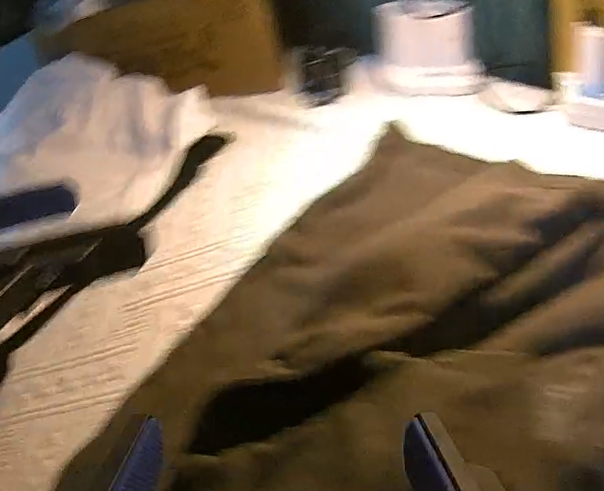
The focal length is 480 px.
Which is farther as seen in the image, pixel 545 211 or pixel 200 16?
pixel 200 16

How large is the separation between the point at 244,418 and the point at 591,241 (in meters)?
0.198

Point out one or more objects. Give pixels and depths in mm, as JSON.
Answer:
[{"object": "dark olive garment", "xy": [454, 323], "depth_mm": 208}]

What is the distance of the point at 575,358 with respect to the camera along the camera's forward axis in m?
0.184

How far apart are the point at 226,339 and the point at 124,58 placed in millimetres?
353

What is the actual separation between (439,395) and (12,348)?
264 millimetres

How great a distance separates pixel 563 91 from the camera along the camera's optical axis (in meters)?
0.382

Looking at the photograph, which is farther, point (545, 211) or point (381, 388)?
point (545, 211)

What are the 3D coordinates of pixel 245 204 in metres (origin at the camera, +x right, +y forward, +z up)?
(-0.040, 0.345, 0.029)

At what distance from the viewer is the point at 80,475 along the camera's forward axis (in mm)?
197

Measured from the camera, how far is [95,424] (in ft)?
0.735

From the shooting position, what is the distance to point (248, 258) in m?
0.302

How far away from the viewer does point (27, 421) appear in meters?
0.229

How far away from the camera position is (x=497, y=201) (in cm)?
23.9

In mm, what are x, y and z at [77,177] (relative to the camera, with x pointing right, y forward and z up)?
(-186, 371, 60)

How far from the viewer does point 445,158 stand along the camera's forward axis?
1.147 ft

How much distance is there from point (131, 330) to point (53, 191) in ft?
0.311

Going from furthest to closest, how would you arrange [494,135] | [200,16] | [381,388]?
1. [200,16]
2. [494,135]
3. [381,388]
